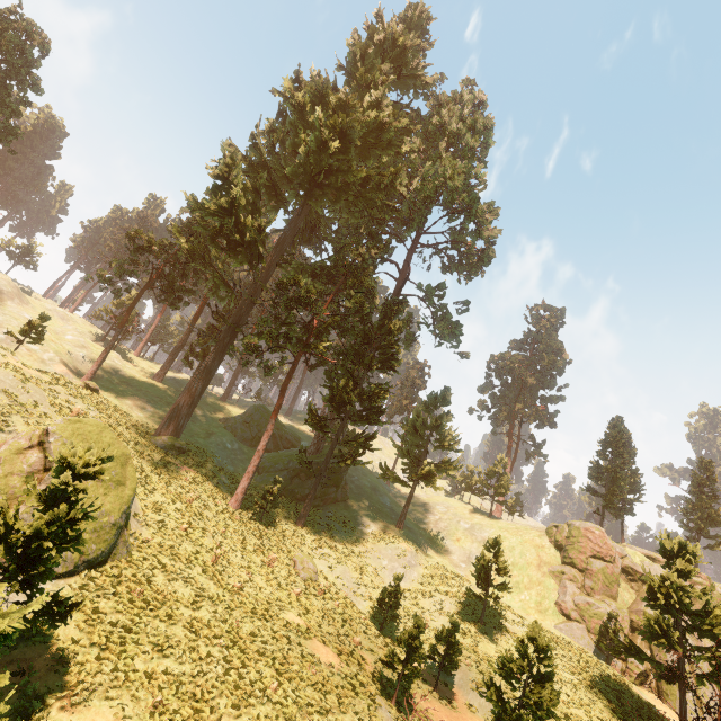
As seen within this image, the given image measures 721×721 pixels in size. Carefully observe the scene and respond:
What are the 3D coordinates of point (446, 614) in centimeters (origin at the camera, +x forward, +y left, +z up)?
(2702, -646, -1904)

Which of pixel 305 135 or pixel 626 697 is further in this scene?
pixel 305 135

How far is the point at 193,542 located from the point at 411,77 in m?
56.7

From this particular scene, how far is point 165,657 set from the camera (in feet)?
40.3

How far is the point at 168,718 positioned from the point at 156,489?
45.6 feet

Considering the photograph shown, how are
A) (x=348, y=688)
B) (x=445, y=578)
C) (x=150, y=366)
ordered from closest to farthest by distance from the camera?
(x=348, y=688), (x=445, y=578), (x=150, y=366)

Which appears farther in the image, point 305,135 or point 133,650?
point 305,135

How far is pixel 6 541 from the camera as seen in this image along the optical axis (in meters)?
8.71

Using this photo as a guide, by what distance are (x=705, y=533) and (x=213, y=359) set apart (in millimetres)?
67772

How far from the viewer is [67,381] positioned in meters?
27.2

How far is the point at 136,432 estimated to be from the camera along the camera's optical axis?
29.9 meters

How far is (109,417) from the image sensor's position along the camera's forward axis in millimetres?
28375

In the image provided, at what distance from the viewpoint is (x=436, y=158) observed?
1789 inches

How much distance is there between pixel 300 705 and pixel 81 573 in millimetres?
9286

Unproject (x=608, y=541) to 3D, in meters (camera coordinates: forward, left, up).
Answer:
(36.22, -24.96, -18.17)

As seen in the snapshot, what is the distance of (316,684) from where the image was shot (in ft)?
46.6

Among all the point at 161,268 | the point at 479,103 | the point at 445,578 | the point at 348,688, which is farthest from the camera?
the point at 479,103

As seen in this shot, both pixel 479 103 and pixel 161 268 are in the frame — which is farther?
pixel 479 103

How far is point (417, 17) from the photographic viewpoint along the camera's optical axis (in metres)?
49.3

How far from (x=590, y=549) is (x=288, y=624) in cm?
3350

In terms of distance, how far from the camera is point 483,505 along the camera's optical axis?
258 feet

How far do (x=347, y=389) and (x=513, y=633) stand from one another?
22561mm

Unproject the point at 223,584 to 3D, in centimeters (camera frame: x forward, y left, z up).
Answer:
(1730, 657, -1073)
